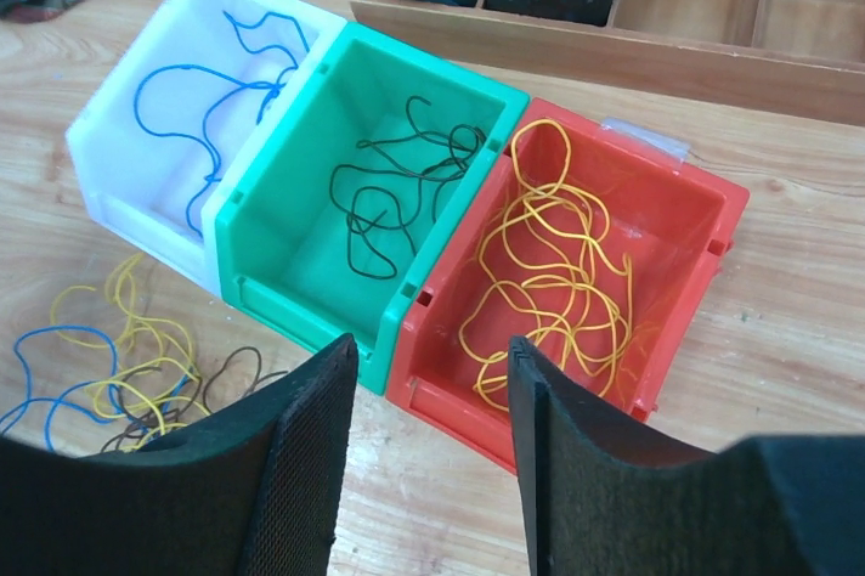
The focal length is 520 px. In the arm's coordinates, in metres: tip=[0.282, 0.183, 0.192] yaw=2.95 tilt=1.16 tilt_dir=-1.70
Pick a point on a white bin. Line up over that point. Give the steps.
White bin: pixel (142, 171)
Going straight down, the gripper lands at: (479, 392)
Offset right in the picture ≈ -0.232 m
Offset up in the picture ≈ 0.150 m
Picture right, in the arm's axes = (cos(yaw), sin(yaw)) = (cos(2.95), sin(2.95)) = (-0.982, 0.190)
Picture up, in the arm's axes = (-sin(yaw), cos(yaw)) = (-0.190, -0.982)
Move = offset right × picture right + offset up × picture up = -0.232 × (-0.982, 0.190) + 0.150 × (-0.190, -0.982) = (0.199, -0.191) m
Goal = tip + move = (0.282, 0.183) + (0.199, -0.191) = (0.481, -0.008) m
Distance to move = √(0.199² + (-0.191)²) = 0.276 m
Lined up to begin with (within 0.02 m)? 0.276 ≥ 0.02, so no
